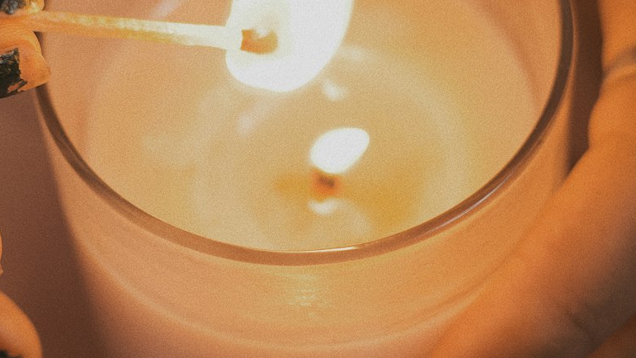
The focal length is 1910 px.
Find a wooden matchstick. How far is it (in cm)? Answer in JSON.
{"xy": [157, 30], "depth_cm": 23.9}
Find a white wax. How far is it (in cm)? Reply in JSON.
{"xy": [270, 136], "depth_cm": 30.1}
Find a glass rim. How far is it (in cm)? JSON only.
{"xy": [332, 252], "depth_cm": 24.0}
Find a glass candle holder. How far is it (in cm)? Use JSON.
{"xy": [228, 161], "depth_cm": 29.7}
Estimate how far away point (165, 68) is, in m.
0.311
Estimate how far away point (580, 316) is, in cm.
27.0
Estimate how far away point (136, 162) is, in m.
0.297
